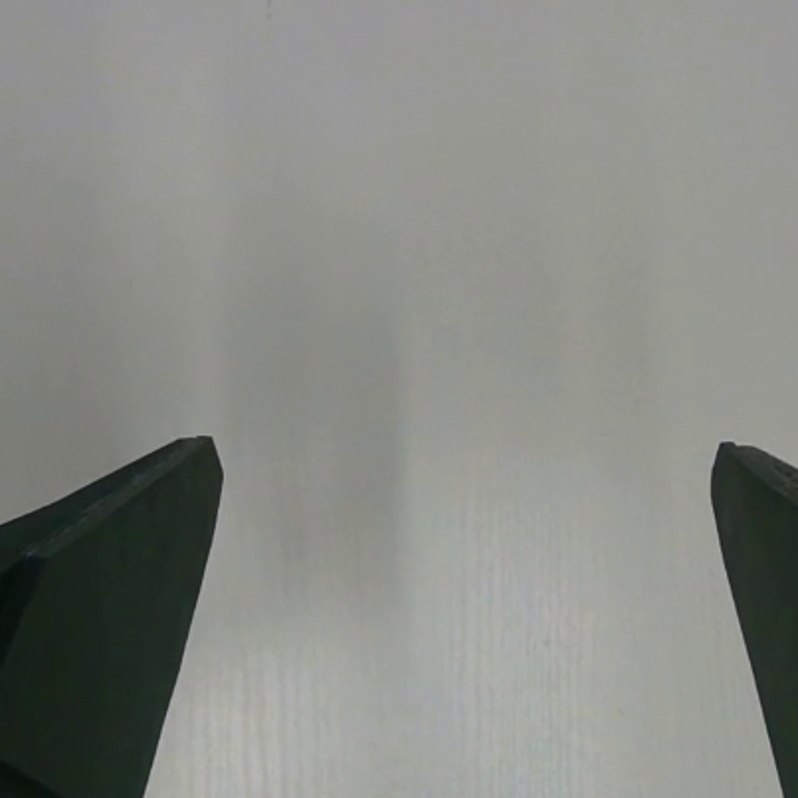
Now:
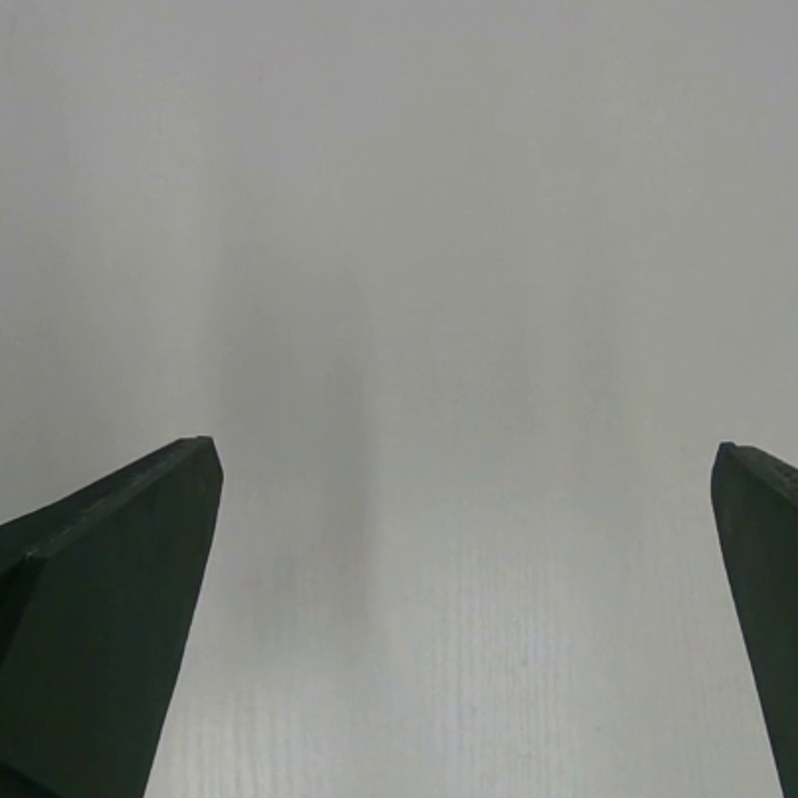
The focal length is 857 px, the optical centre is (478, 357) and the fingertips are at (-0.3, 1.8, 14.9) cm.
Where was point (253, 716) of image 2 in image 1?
[263, 698]
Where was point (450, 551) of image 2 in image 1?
[471, 528]
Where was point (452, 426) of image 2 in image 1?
[475, 399]
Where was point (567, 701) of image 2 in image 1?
[590, 684]
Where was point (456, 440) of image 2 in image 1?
[479, 413]
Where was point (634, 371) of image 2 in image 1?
[664, 344]
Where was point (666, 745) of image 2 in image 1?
[691, 729]
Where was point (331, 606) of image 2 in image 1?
[346, 584]
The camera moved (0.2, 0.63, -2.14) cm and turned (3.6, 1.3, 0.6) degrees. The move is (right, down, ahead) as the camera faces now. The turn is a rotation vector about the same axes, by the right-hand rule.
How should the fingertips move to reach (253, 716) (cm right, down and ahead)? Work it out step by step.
Match in image 1: (263, 698)
Lens distortion: small
Corrected for the turn = (263, 698) rotated by (-3.6, -1.3, -0.6) degrees = (240, 767)
Parallax in y = 767 − 716 = 51 px
Pixels from centre = 767 − 357 = 410 px
Depth = (focal length × move down − pixels from centre × move ahead) ÷ parallax = (857 × 0.63 − 410 × (-2.14)) ÷ 51 = (539.91 − (-877.4)) ÷ 51 = 1417.31 ÷ 51 = 27.8 cm
Right of the camera = (x − centre x) × depth ÷ focal length = (253 − 478) × 27.8 ÷ 857 = -7.3 cm
Down from the camera = (y − centre y) × depth ÷ focal length = (716 − 357) × 27.8 ÷ 857 = 11.6 cm
Offset = (right, down, depth) − fingertips = (-7.3, 11.6, 27.8) − (-0.3, 1.8, 14.9) = (-7.0, 9.8, 12.9) cm
Would closing now pinch that exact spot? no
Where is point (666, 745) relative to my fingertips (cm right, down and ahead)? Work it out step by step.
Match in image 1: (691, 729)
Lens distortion: small
Corrected for the turn = (691, 729) rotated by (-3.6, -1.3, -0.6) degrees = (681, 790)
Parallax in y = 790 − 745 = 45 px
Pixels from centre = 790 − 357 = 433 px
Depth = (focal length × move down − pixels from centre × move ahead) ÷ parallax = (857 × 0.63 − 433 × (-2.14)) ÷ 45 = (539.91 − (-926.62)) ÷ 45 = 1466.53 ÷ 45 = 32.6 cm
Right of the camera = (x − centre x) × depth ÷ focal length = (666 − 478) × 32.6 ÷ 857 = 7.2 cm
Down from the camera = (y − centre y) × depth ÷ focal length = (745 − 357) × 32.6 ÷ 857 = 14.8 cm
Offset = (right, down, depth) − fingertips = (7.2, 14.8, 32.6) − (-0.3, 1.8, 14.9) = (7.5, 13.0, 17.7) cm
Would closing now pinch that exact spot? no
